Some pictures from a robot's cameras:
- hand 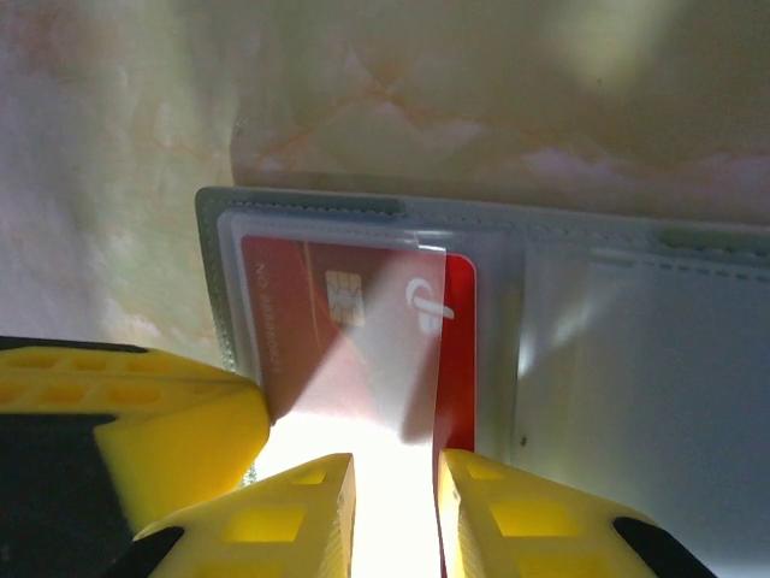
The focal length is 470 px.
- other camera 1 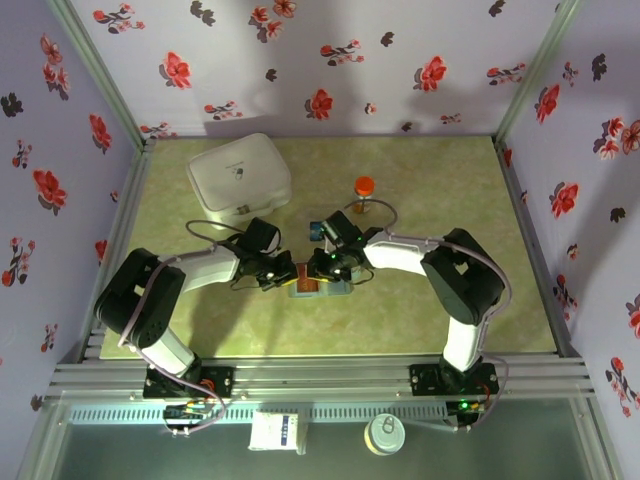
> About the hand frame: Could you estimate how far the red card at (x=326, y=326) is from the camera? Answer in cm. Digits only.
9.7
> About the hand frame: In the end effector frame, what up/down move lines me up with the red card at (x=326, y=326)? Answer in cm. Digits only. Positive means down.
-2.4
